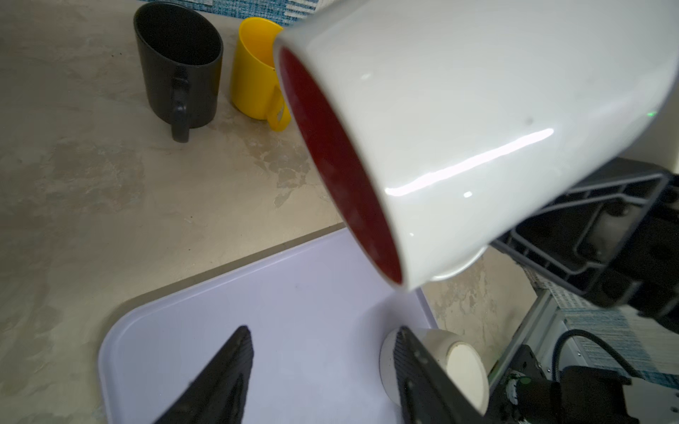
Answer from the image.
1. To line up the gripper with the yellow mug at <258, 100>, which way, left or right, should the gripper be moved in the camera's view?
Left.
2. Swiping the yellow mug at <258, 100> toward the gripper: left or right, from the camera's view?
Right.
